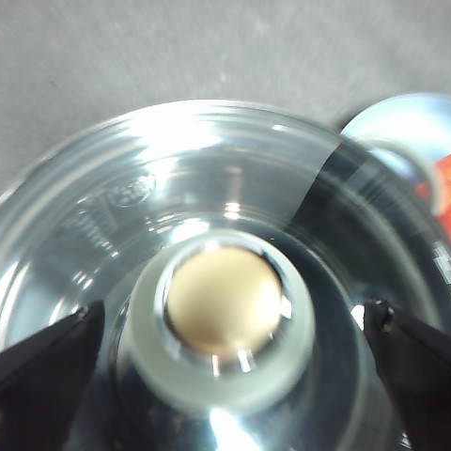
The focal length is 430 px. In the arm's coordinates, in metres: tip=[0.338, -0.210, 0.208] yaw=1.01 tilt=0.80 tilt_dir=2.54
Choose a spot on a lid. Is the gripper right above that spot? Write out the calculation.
Lid: pixel (117, 244)
Going straight down, the gripper lands at: (235, 312)
Gap right in the picture ≈ -0.065 m
Gap up in the picture ≈ 0.063 m
Picture right, in the arm's axes = (cos(yaw), sin(yaw)) = (cos(1.01), sin(1.01)) = (0.532, 0.847)
Picture up, in the arm's axes = (-sin(yaw), cos(yaw)) = (-0.847, 0.532)
Move = gap right * picture right + gap up * picture up = -0.065 * (0.532, 0.847) + 0.063 * (-0.847, 0.532) = (-0.088, -0.022) m
New position = tip + move = (0.338, -0.210) + (-0.088, -0.022) = (0.250, -0.232) m
Length of the move = sqrt((-0.088)^2 + (-0.022)^2) = 0.091 m
Lined up (within 0.02 m)? 0.091 >= 0.02, so no
